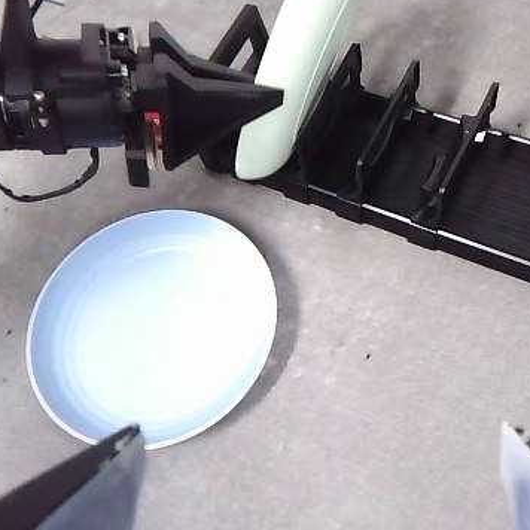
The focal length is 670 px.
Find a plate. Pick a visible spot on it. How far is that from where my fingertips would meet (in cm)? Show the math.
Where the fingertips would meet: at (335, 443), depth ≈ 13.4 cm
Plate: at (151, 331), depth ≈ 54.1 cm
Forward = object depth - fingertip depth = 54.1 - 13.4 = 40.7 cm
Right of the fingertips ≈ -14.9 cm
Down from the fingertips ≈ -1.2 cm
Total distance = √(forward² + right² + down²) = √(40.7² + (-14.9)² + (-1.2)²) = 43.4 cm
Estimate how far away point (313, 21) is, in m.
0.407
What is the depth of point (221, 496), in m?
0.483
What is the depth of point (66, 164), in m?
0.620
